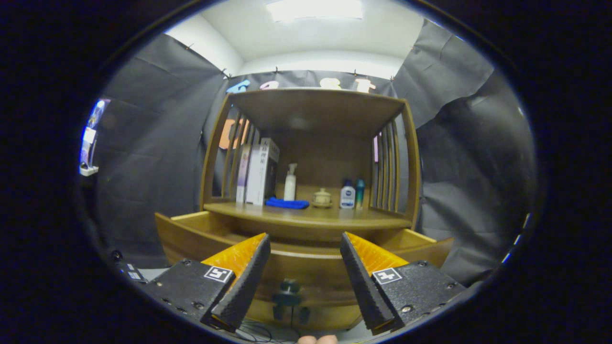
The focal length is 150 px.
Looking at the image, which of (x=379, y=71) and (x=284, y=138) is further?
(x=379, y=71)

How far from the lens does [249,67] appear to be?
128.1 cm

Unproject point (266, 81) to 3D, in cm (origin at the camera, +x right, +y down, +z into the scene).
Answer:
(-40.6, -97.9, 111.7)

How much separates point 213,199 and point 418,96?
134.6 cm

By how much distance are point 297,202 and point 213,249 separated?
0.377m

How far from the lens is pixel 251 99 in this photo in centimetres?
40.2

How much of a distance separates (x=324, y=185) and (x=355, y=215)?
0.862ft

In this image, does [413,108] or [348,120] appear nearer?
[348,120]

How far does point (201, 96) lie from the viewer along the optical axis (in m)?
0.885

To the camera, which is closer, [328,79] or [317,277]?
[317,277]

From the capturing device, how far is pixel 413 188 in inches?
12.49

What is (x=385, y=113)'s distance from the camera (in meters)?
0.427

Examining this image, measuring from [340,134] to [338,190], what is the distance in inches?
11.33

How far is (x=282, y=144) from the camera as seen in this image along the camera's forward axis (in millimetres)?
699

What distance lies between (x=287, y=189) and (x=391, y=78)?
1525 mm

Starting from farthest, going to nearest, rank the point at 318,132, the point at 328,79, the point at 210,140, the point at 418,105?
1. the point at 328,79
2. the point at 418,105
3. the point at 318,132
4. the point at 210,140

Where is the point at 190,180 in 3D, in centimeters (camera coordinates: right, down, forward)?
(-93.9, 4.9, 92.7)

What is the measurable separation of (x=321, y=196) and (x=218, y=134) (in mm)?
435

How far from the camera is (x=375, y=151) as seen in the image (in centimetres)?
62.3

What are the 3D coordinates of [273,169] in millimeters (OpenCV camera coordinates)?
(-149, -26, 609)

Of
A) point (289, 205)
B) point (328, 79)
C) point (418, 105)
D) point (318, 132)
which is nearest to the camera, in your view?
point (289, 205)

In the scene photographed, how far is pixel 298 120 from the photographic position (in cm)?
55.4

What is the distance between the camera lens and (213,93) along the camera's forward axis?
1.026 m
